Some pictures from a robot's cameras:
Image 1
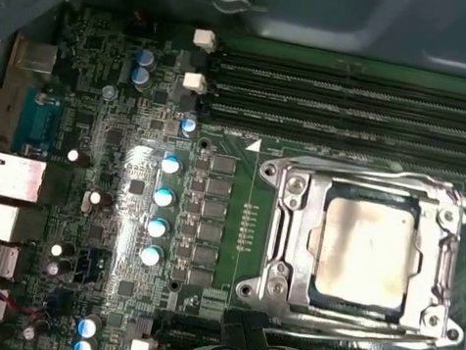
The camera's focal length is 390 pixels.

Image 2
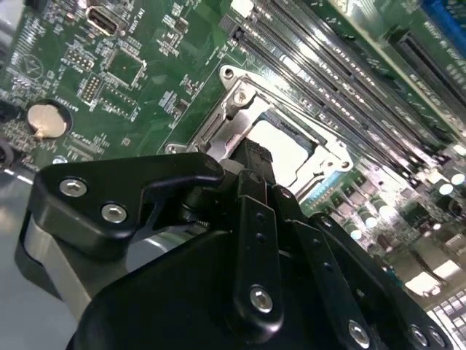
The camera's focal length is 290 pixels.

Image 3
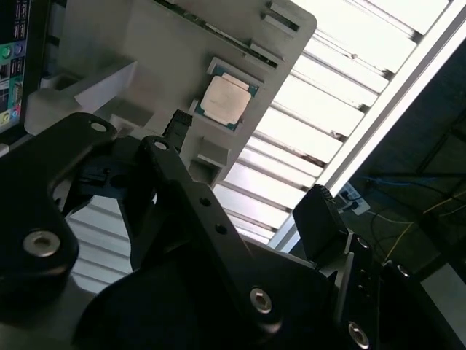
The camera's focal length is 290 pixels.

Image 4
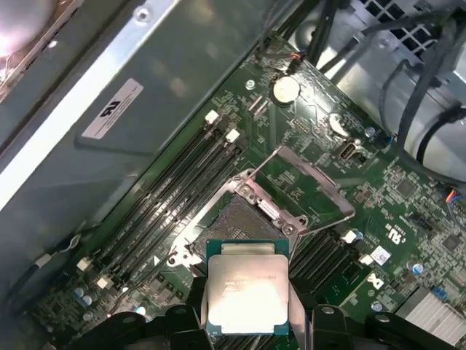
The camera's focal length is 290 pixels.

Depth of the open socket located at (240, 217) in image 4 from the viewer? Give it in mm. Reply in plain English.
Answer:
Close to 228 mm.
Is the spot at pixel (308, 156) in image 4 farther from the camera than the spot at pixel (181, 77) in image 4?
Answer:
yep
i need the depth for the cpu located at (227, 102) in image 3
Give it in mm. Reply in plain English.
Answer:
It's about 295 mm away.
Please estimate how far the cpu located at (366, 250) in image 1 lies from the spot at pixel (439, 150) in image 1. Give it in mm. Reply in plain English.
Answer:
Looks like 60 mm.
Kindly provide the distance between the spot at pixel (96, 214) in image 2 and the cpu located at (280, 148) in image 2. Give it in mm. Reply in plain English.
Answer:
roughly 123 mm
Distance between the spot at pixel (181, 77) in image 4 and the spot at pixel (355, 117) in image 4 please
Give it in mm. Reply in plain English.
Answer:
I get 145 mm.
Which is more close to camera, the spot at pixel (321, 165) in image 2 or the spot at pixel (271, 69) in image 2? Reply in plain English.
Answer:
The spot at pixel (271, 69) in image 2 is nearer.
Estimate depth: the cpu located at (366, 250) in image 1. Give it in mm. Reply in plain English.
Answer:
Roughly 173 mm from the viewpoint.
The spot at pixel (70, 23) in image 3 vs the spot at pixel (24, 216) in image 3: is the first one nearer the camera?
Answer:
nope
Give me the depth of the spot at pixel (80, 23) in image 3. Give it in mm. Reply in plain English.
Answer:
Looks like 275 mm.
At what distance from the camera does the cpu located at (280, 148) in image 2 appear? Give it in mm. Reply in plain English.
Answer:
Depth: 172 mm.
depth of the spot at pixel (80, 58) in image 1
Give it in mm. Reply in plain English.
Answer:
Looks like 190 mm.
